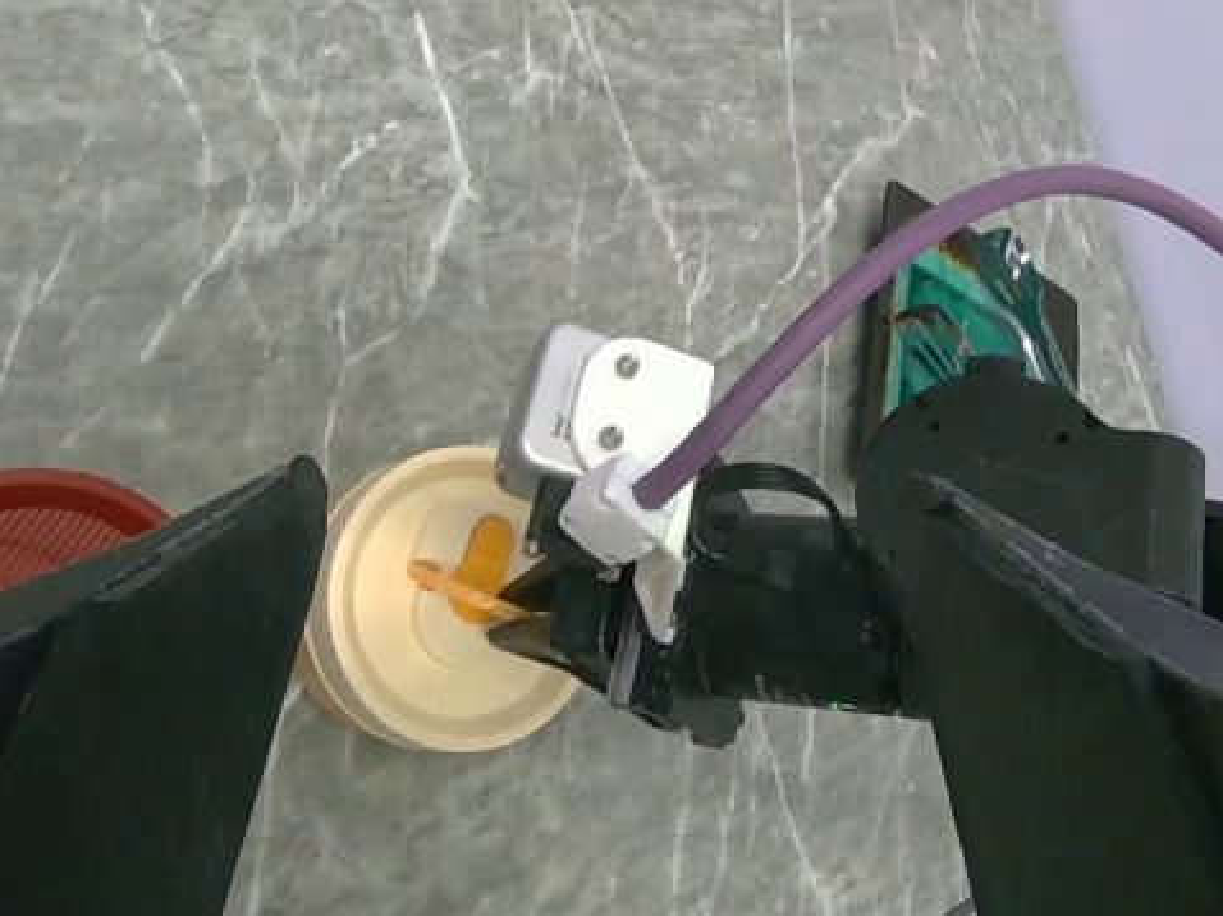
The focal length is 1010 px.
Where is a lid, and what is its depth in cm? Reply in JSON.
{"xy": [415, 674], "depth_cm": 36.8}
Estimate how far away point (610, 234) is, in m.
0.550
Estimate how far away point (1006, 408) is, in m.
0.218
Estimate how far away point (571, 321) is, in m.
0.523
